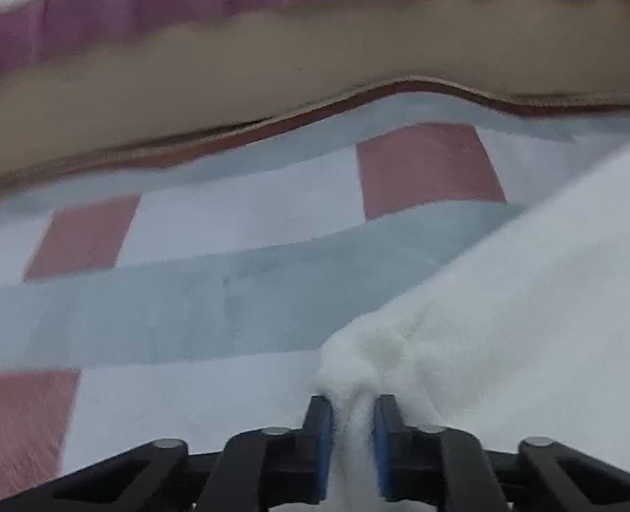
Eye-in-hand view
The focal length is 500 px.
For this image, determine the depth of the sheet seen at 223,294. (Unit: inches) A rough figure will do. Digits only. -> 9
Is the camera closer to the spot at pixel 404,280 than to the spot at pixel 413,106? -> Yes
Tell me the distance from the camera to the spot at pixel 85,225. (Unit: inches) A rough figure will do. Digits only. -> 11
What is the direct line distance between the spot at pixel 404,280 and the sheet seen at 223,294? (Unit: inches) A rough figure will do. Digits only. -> 3
